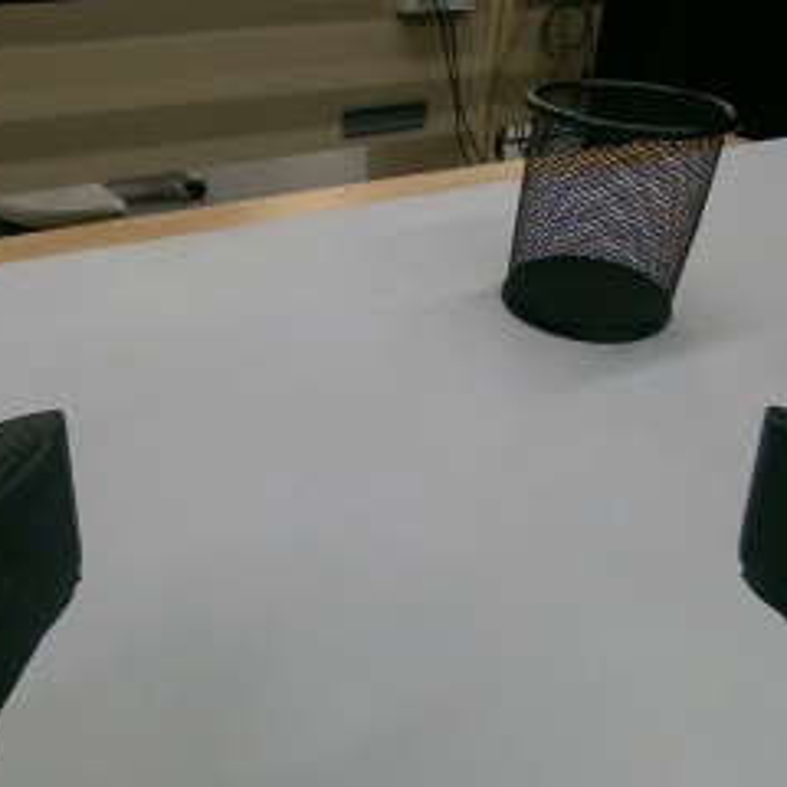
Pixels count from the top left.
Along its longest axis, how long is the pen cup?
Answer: 12.5 cm
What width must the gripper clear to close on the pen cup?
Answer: 7.7 cm
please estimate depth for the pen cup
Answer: 28.3 cm
